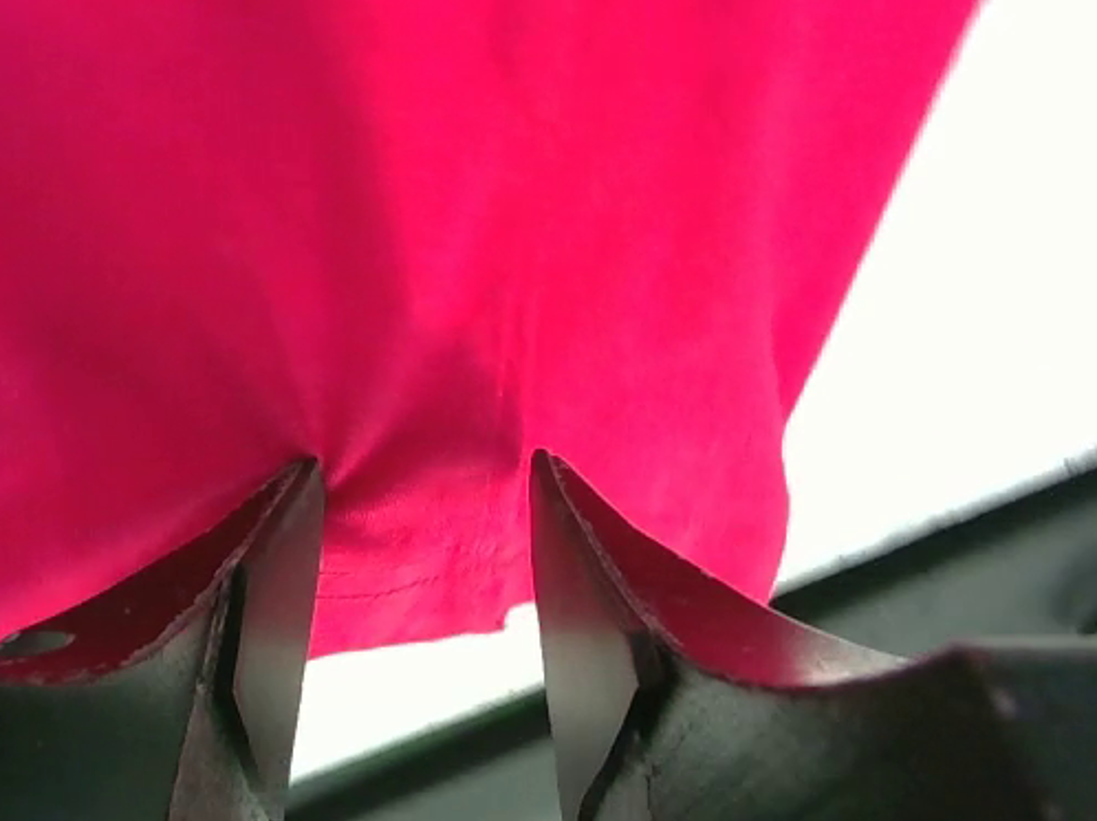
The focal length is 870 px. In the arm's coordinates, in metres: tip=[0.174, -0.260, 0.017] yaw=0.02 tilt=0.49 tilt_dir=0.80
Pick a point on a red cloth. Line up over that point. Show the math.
Red cloth: pixel (148, 172)
Where the gripper would land: (410, 467)
Offset right in the image ≈ -0.036 m
Offset up in the image ≈ 0.058 m
Image right, in the arm's axes = (cos(yaw), sin(yaw)) = (cos(0.02), sin(0.02)) = (1.000, 0.020)
Image up, in the arm's axes = (-sin(yaw), cos(yaw)) = (-0.020, 1.000)
Move = offset right * image right + offset up * image up = -0.036 * (1.000, 0.020) + 0.058 * (-0.020, 1.000) = (-0.037, 0.057) m
Target = tip + move = (0.174, -0.260) + (-0.037, 0.057) = (0.137, -0.203) m
Distance to move = sqrt((-0.037)^2 + 0.057^2) = 0.068 m
Already lined up (within 0.02 m)? 0.068 >= 0.02, so no
